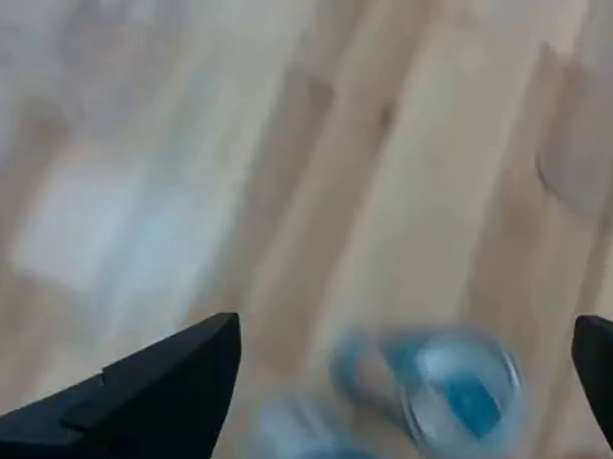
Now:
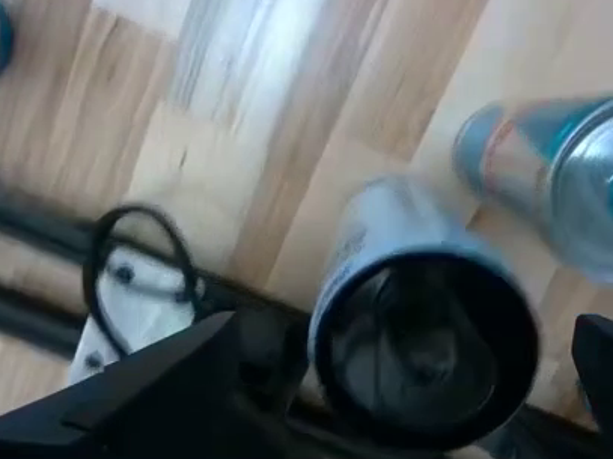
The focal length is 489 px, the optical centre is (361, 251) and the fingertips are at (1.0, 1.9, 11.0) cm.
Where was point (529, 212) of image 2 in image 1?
[396, 419]
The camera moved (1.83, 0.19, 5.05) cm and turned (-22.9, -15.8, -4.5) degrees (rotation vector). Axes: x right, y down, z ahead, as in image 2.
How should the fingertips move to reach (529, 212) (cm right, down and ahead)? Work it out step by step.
Same point in image 1: (396, 419)
Lens distortion: small
Corrected for the turn = (396, 419) rotated by (22.9, 15.8, 4.5) degrees = (528, 227)
Shift in y = 227 − 212 = 15 px
Pixels from centre = 227 − 251 = -24 px
Depth = (focal length × move down − pixels from centre × move ahead) ÷ shift = (489 × 0.19 − (-24) × 5.05) ÷ 15 = (92.91 − (-121.2)) ÷ 15 = 214.11 ÷ 15 = 14.3 cm
Right of the camera = (x − centre x) × depth ÷ focal length = (529 − 361) × 14.3 ÷ 489 = 4.9 cm
Down from the camera = (y − centre y) × depth ÷ focal length = (212 − 251) × 14.3 ÷ 489 = -1.1 cm
Offset = (right, down, depth) − fingertips = (4.9, -1.1, 14.3) − (1.0, 1.9, 11.0) = (3.9, -3.0, 3.3) cm
Between the fingers? no
